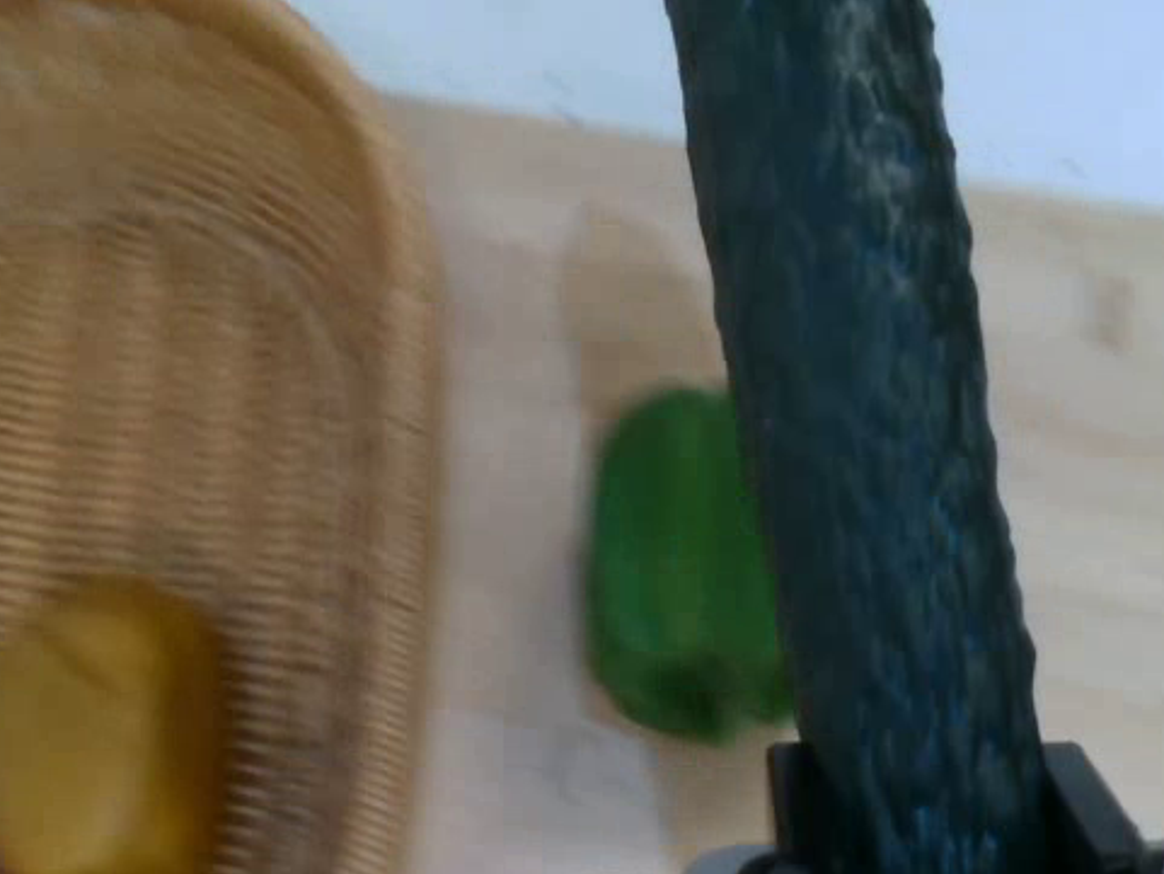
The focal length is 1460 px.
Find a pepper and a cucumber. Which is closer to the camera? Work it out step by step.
Pepper: pixel (671, 577), depth ≈ 33.9 cm
Cucumber: pixel (877, 529), depth ≈ 15.7 cm
Depths: 15.7 < 33.9
Closer: cucumber
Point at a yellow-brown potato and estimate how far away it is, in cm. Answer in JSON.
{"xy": [98, 751], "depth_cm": 35.7}
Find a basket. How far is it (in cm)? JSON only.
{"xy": [202, 357], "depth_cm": 44.7}
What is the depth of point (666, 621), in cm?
33.7
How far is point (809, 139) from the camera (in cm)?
15.8
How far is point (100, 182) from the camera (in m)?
0.463
